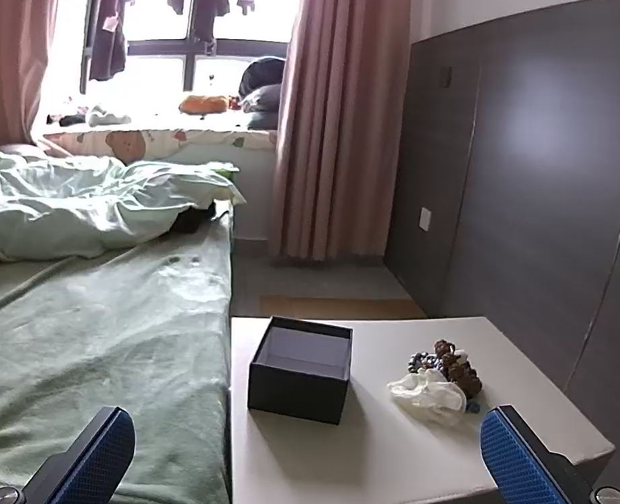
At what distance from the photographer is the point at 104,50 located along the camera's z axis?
194.5 cm

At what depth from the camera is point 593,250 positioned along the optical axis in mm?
796

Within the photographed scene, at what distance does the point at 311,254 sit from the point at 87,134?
1274 millimetres

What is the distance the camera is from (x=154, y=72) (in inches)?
100.87

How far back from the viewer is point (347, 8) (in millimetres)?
1644

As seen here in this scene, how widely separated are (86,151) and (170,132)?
437mm

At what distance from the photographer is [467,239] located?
4.506ft

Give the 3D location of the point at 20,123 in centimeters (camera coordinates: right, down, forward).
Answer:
(-135.7, -63.9, 155.5)

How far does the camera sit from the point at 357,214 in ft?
6.602

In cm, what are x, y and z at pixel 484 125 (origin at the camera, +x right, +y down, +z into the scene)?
(58.1, -43.4, 126.8)

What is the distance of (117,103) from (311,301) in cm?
178.5

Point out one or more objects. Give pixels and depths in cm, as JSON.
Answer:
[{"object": "dark panelled wall", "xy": [606, 196], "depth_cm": 75.8}, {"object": "white low table", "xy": [390, 465], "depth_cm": 35.4}, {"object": "green sheet", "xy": [44, 338], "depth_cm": 48.2}]

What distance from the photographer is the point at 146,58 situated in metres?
2.516

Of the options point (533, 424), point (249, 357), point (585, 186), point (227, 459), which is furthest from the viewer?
point (585, 186)

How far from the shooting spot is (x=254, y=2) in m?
2.053

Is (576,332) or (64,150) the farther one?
(64,150)

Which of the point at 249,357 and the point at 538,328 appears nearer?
the point at 249,357

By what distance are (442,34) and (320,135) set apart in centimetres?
71.5
